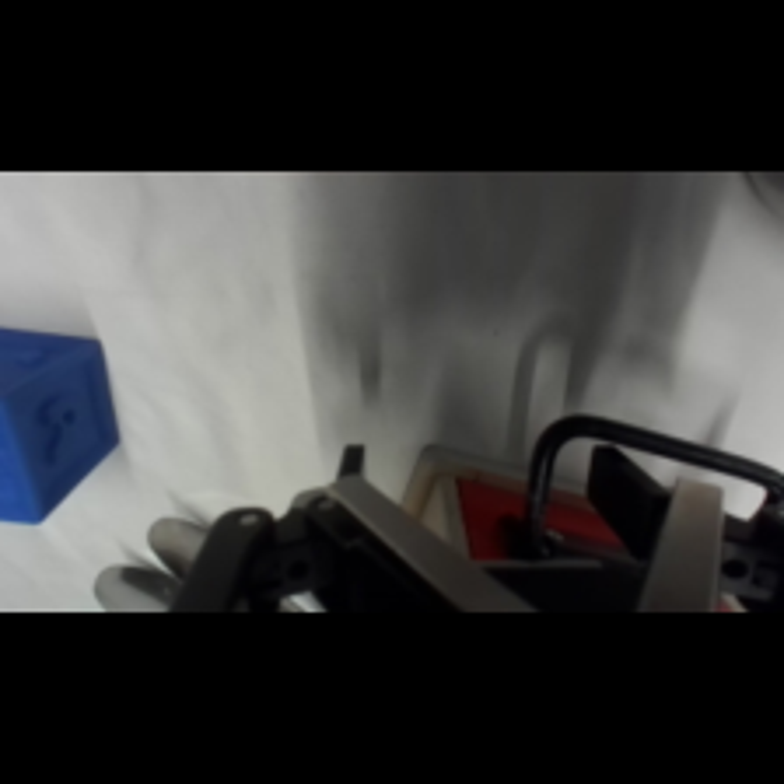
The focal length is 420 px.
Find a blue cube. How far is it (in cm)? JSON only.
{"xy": [47, 421], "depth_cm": 15.4}
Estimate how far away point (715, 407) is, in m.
0.181
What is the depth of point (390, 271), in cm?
16.0
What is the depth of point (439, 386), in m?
0.181
